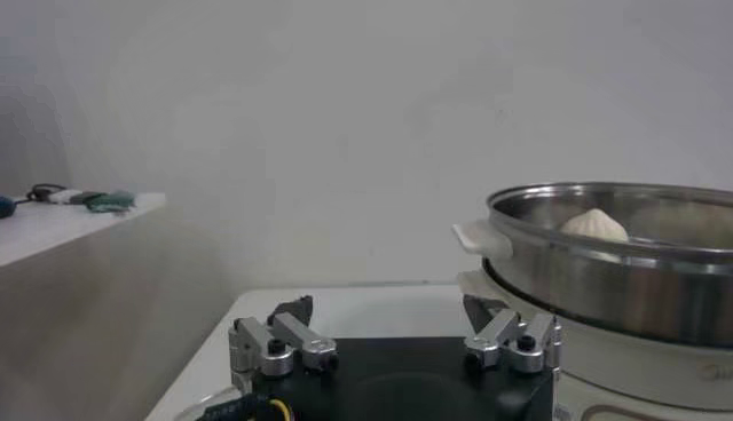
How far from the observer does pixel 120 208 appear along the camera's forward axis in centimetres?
49.0

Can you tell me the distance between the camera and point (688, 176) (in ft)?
2.261

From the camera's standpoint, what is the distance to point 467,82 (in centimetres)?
64.7

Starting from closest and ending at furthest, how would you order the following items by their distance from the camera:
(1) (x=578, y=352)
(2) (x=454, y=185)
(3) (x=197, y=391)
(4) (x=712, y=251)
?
(4) (x=712, y=251)
(1) (x=578, y=352)
(3) (x=197, y=391)
(2) (x=454, y=185)

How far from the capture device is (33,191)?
567mm

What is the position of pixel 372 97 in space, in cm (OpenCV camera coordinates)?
(0.5, -20.2, 65.4)

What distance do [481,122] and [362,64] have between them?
0.231m

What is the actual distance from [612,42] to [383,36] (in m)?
0.388

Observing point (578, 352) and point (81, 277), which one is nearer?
point (578, 352)

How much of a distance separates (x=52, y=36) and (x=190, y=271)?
0.466 meters

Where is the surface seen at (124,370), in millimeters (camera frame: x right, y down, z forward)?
(-522, 331, 790)

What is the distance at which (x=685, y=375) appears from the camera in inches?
10.71

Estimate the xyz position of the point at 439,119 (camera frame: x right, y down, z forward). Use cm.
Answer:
(12.2, -16.7, 66.3)

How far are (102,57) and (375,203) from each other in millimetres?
534

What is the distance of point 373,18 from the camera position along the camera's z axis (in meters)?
0.621

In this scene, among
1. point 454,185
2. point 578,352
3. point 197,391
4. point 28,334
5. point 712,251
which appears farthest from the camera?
point 28,334

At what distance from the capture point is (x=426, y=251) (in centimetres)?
72.8

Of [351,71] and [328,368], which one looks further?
[351,71]

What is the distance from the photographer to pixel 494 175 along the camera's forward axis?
0.689 m

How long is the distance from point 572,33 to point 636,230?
0.352 m

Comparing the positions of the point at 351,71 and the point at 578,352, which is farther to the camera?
the point at 351,71

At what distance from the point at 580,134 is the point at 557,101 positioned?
0.075 m

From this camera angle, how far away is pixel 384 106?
0.658 metres
